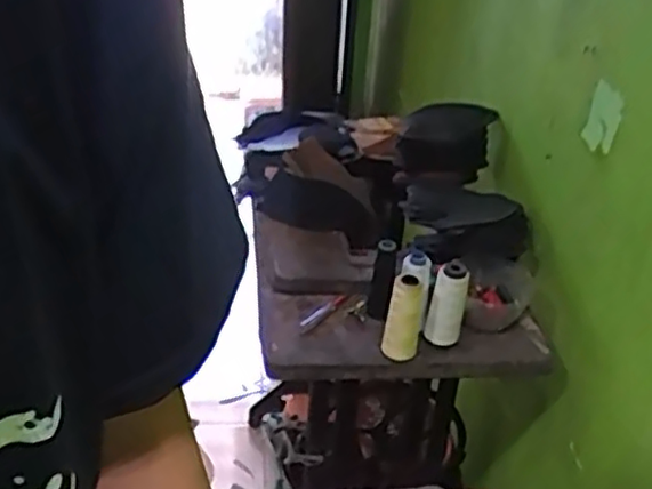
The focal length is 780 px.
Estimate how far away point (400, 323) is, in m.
0.991
